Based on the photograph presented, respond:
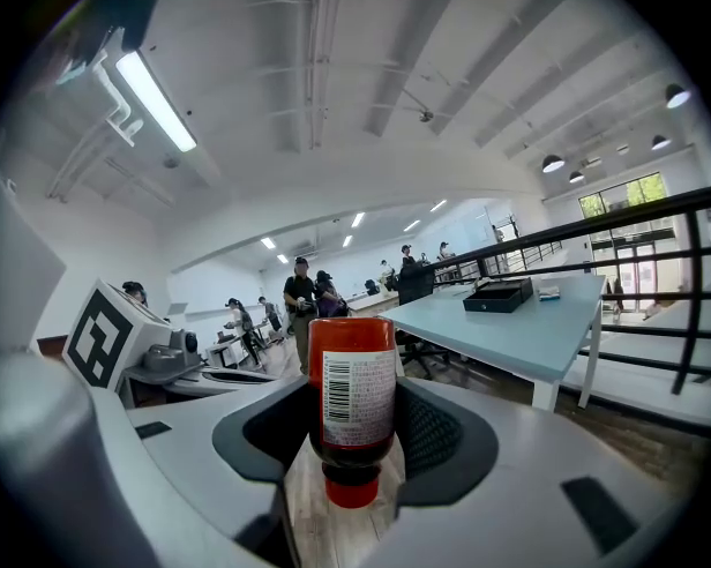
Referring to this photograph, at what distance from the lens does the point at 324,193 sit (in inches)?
96.79

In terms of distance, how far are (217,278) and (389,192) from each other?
448.8cm

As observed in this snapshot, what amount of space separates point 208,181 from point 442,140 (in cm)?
451.6

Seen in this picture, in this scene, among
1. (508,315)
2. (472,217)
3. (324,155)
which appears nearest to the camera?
(508,315)

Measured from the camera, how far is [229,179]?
7.096ft

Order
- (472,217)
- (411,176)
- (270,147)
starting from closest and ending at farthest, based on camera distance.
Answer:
(270,147) < (411,176) < (472,217)

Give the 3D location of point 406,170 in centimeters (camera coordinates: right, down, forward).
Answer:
(91.9, -205.7, 278.3)

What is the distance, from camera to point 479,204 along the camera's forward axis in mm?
4676

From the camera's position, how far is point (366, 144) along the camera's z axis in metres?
2.65

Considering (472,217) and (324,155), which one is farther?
(472,217)

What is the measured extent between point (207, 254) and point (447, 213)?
21.388 ft

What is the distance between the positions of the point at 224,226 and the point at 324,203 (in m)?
1.52

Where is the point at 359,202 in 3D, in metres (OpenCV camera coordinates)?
(0.061, -1.254, 2.558)

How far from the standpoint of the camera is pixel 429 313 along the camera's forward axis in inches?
36.60

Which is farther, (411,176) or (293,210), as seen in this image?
(411,176)

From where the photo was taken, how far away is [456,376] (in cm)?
128.6

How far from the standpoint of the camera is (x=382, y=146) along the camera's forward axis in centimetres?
270.9

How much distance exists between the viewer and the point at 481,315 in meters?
0.63

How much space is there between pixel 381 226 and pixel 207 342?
5.83m

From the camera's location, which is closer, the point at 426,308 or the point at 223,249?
the point at 426,308

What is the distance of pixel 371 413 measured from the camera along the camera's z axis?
7.1cm

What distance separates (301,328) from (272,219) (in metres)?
1.58

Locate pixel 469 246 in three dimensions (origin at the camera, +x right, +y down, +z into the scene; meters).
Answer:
(3.583, -1.210, 4.900)
